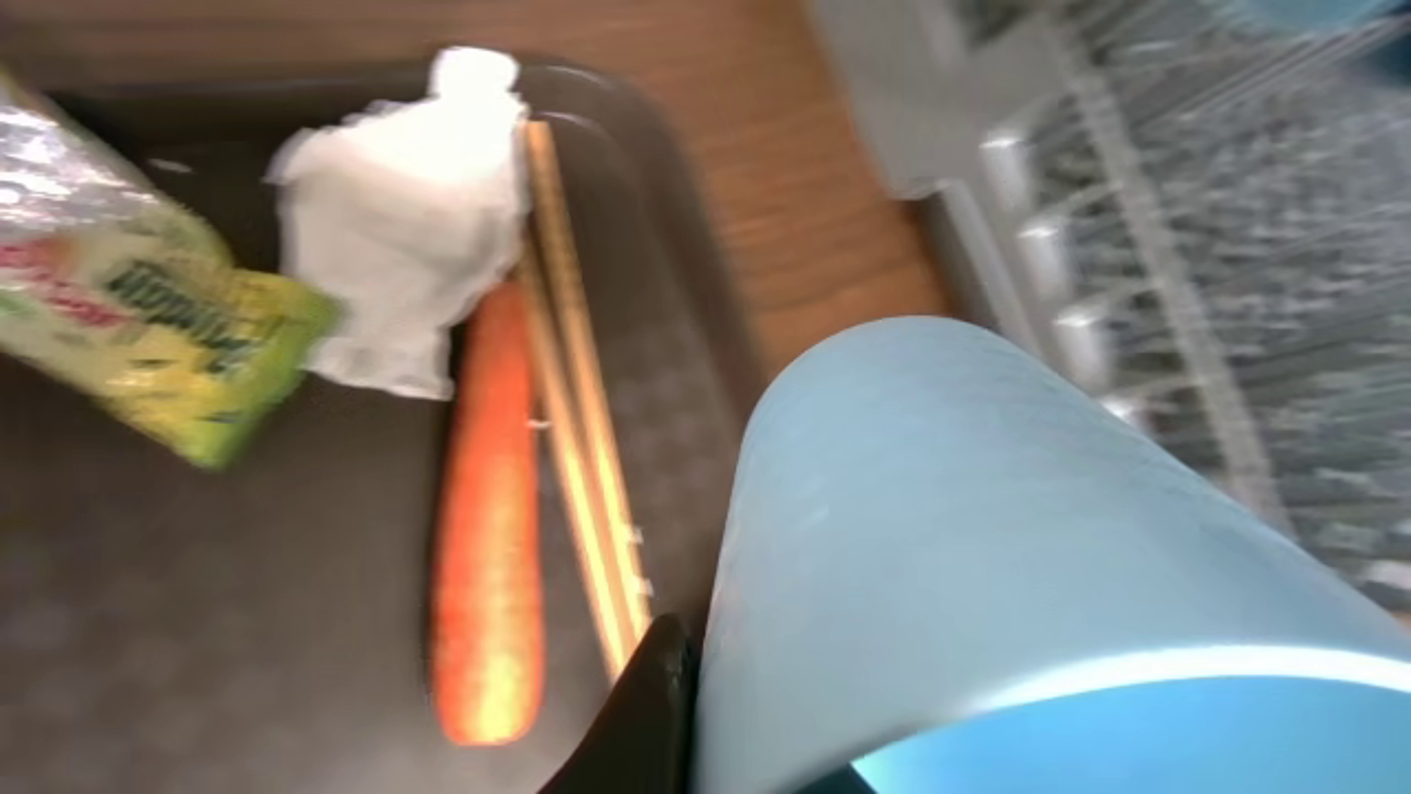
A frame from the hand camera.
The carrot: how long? About 13.2 centimetres
